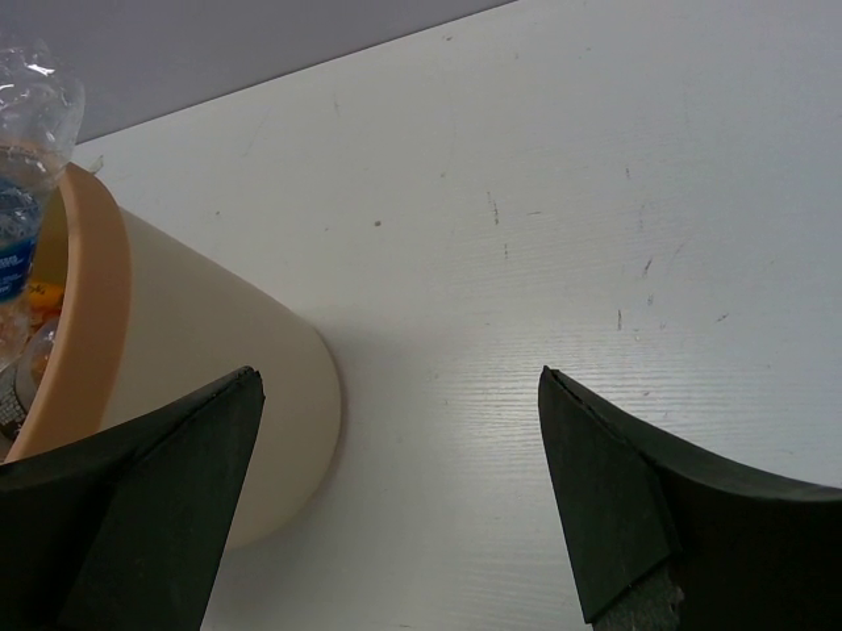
In this picture, the bin at (198, 356) is left of the gripper or right? It's left for the bin at (198, 356).
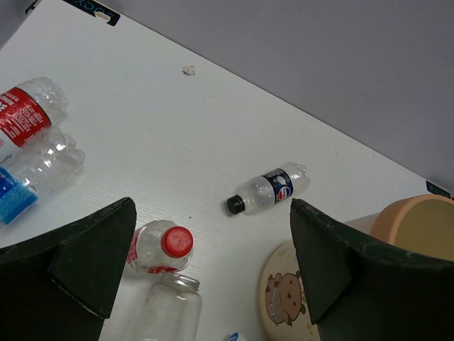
In this picture, the red-capped bottle at (160, 246) is left of the gripper or right? It's left for the red-capped bottle at (160, 246).
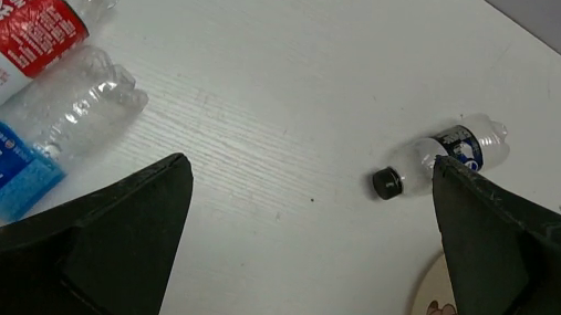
In this picture, the blue-label bottle at (47, 134) is left of the gripper or right? It's left for the blue-label bottle at (47, 134).
